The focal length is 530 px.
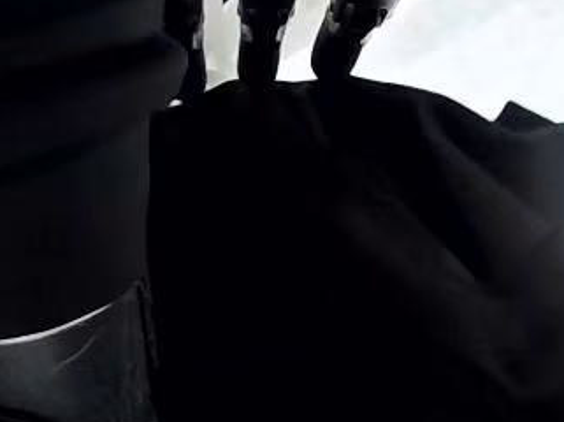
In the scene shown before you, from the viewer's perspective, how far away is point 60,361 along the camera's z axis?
62mm

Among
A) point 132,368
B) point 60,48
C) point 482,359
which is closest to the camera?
point 60,48

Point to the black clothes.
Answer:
(422, 349)

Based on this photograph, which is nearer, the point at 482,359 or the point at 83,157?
the point at 83,157

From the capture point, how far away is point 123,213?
6.2 centimetres

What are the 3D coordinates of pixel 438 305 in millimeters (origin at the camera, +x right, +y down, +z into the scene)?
(33, 20, 124)

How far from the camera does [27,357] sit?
60 millimetres

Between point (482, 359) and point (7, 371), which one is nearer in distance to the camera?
point (7, 371)

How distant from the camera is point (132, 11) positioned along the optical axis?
5.3cm

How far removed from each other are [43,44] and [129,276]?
0.031 meters

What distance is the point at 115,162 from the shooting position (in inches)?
2.29

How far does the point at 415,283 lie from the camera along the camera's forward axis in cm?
12.6

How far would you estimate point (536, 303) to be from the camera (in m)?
0.124

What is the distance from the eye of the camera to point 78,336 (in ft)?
0.204

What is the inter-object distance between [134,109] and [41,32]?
1.3 cm

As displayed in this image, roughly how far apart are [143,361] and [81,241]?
22mm

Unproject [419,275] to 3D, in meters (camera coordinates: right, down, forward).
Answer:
(0.030, 0.014, 0.128)
